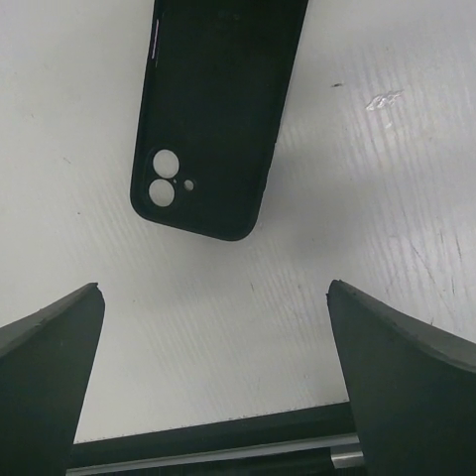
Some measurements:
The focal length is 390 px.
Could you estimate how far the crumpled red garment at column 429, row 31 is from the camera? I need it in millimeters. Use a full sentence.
This image doesn't seem to have a crumpled red garment in it.
